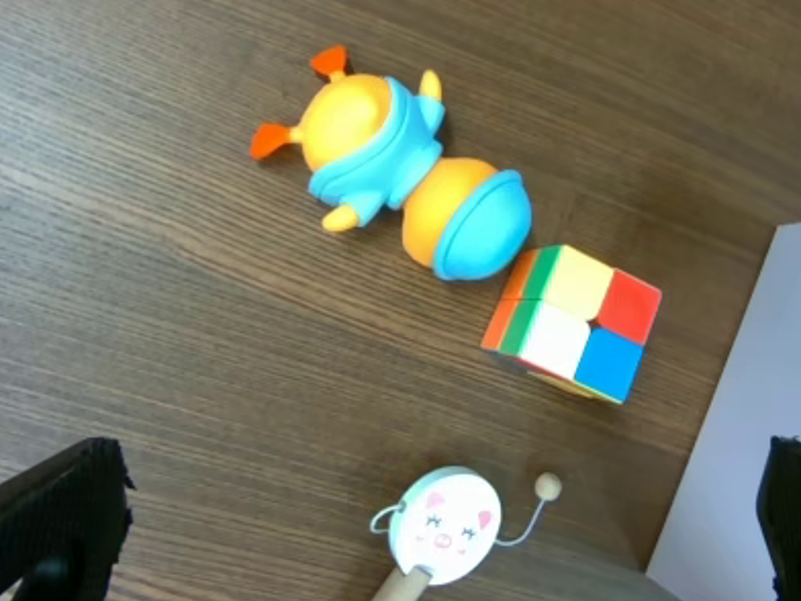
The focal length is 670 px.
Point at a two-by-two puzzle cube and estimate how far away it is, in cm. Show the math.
Location: (575, 313)
Opposite edges: (503, 290), (642, 350)
Size in the image = sqrt((642 - 503)**2 + (350 - 290)**2) = 151 px
Real size ~ 6.4 cm
Distance = focal length * real size / size in the image = 670 * 6.4 / 151 = 28.4 cm
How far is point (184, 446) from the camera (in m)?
0.27
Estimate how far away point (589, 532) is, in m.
0.31
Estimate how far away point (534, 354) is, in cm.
25.9
